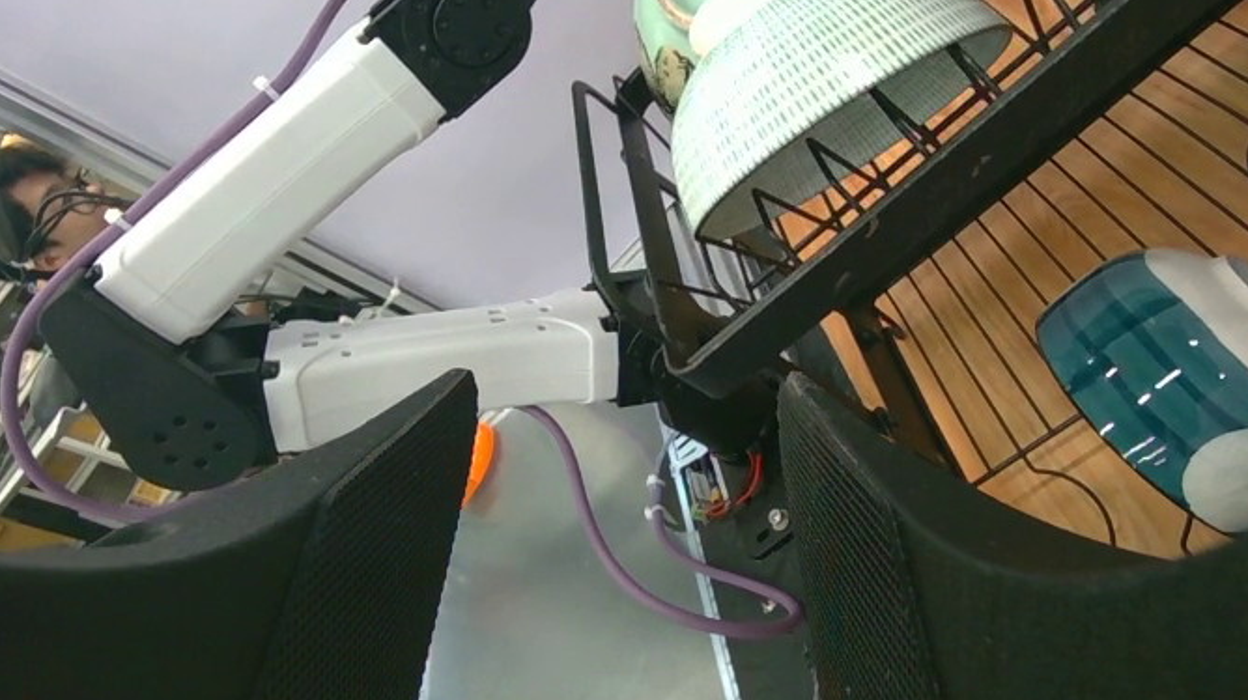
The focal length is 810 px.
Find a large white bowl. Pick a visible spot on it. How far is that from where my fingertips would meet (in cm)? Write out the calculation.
Where the fingertips would meet: pixel (625, 388), depth ≈ 14.9 cm
Large white bowl: pixel (854, 34), depth ≈ 20.6 cm
Ahead = object depth - fingertip depth = 20.6 - 14.9 = 5.7 cm
Right of the fingertips ≈ 5.6 cm
Down from the fingertips ≈ -8.3 cm
Straight-line distance = √(ahead² + right² + down²) = √(5.7² + 5.6² + (-8.3)²) = 11.5 cm
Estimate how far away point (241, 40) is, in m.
0.66
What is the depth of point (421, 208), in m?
0.78
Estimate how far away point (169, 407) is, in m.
0.40
